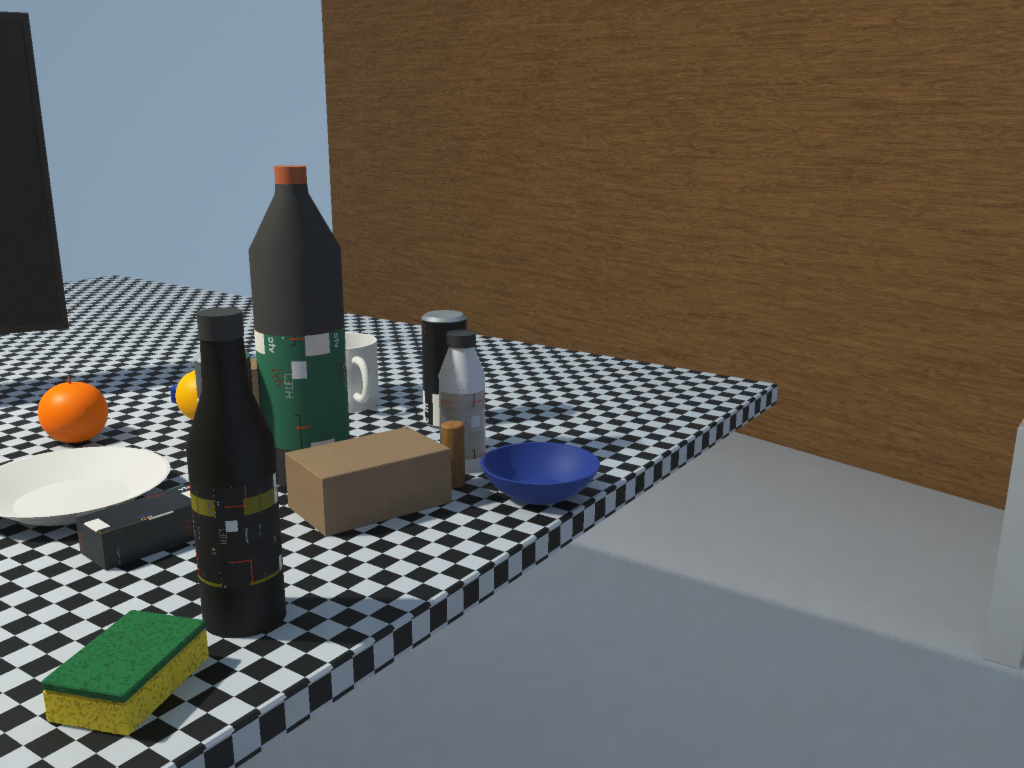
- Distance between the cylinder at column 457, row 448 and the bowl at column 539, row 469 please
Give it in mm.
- 91 millimeters
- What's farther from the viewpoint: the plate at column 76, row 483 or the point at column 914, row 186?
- the point at column 914, row 186
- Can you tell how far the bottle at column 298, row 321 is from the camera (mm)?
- 906 millimeters
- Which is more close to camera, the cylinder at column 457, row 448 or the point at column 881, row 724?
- the cylinder at column 457, row 448
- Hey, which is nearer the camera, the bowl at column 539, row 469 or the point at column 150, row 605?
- the point at column 150, row 605
